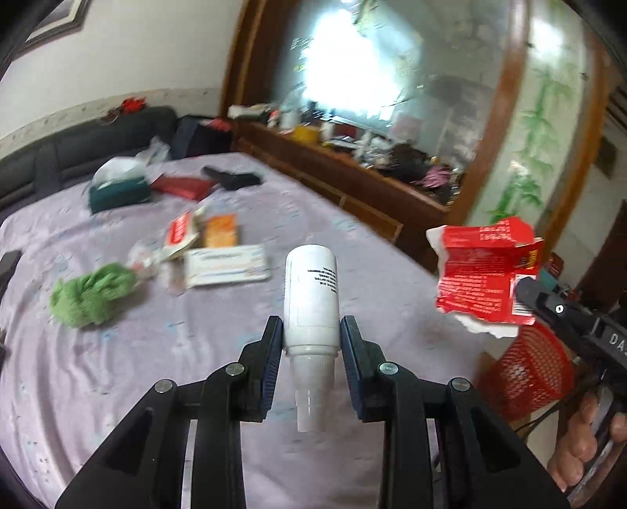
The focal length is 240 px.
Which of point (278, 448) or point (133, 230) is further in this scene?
point (133, 230)

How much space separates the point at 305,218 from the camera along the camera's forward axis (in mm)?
512

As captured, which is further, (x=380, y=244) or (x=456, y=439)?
(x=380, y=244)

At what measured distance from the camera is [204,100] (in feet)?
4.435

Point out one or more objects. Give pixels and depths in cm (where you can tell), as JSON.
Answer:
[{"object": "red-white packet", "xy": [180, 231], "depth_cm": 33.7}, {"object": "white medicine box", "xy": [227, 266], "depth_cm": 31.2}, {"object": "green towel", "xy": [92, 290]}, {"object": "white plastic bottle", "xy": [312, 302], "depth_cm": 11.9}, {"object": "red carton", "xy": [484, 282], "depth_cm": 13.9}, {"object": "red pouch", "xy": [182, 188], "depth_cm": 48.0}]

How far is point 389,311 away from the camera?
0.351 metres

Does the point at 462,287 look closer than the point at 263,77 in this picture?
Yes

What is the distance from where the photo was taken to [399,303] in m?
0.369

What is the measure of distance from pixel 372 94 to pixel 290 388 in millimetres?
945

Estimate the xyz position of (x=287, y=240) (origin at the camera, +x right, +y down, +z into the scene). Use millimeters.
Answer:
(-44, -37, 435)

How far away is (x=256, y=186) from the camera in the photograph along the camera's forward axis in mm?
592

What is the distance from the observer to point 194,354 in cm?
22.8

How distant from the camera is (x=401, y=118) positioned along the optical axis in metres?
0.691

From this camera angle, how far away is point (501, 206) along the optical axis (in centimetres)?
54.9

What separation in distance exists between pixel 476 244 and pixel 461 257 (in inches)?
0.63

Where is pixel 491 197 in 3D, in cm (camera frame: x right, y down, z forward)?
(54.6, -19.2, 56.7)

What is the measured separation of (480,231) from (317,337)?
0.125 m
